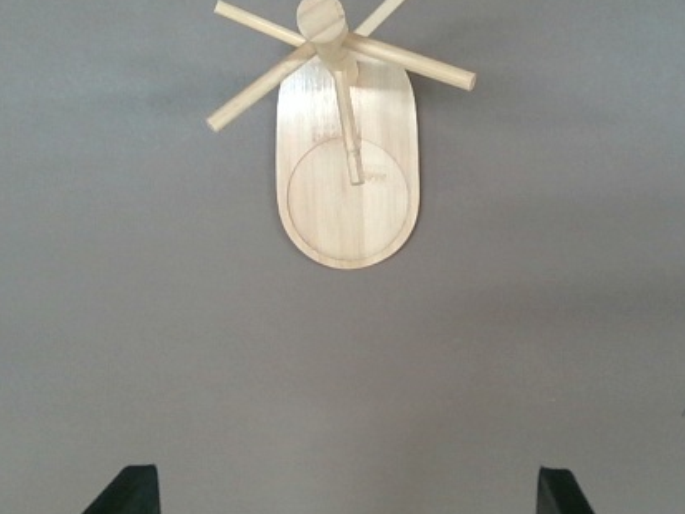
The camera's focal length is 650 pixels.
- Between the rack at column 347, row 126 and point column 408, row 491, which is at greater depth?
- Point column 408, row 491.
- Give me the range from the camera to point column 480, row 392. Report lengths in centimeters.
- 66.6 cm.
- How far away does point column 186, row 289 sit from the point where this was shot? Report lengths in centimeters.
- 66.0 cm.
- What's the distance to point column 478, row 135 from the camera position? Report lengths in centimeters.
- 61.7 cm.
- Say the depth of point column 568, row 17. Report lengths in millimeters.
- 593 mm.
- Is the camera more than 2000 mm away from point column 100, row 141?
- No.
